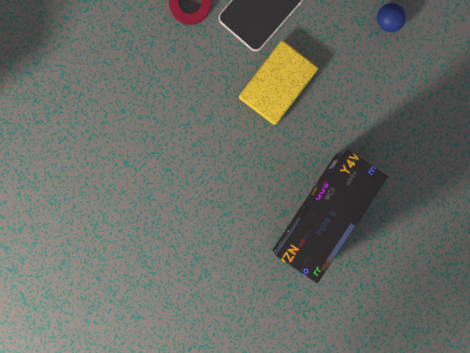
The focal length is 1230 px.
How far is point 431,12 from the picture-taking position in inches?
67.10

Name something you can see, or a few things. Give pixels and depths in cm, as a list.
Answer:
- box (329, 215): 151.2 cm

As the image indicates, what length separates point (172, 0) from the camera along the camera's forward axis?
1686 millimetres

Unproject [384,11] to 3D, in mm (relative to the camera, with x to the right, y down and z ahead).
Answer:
(203, -224, 1669)

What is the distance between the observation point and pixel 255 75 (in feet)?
5.501

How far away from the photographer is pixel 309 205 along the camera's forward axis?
5.027ft

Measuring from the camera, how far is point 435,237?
1.700 metres

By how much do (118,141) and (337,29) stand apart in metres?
0.340

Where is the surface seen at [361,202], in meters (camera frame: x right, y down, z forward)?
(0.156, 0.032, 1.512)

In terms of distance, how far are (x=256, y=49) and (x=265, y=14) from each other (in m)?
0.050

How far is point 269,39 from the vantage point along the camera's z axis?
1.697 meters

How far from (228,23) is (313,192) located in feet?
0.867

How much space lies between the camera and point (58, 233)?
170.0 cm

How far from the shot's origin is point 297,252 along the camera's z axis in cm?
151.1

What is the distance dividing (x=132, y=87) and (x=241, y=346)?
38.8 cm
